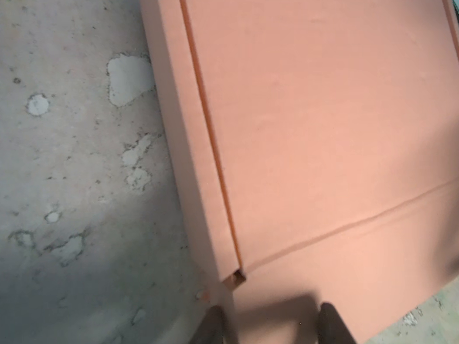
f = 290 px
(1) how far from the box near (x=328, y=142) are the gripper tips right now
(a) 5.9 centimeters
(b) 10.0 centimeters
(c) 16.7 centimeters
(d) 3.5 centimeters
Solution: (a) 5.9 centimeters
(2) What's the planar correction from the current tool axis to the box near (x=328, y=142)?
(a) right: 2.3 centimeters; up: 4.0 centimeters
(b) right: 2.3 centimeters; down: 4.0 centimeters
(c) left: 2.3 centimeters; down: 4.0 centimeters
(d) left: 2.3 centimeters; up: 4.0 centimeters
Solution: (a) right: 2.3 centimeters; up: 4.0 centimeters
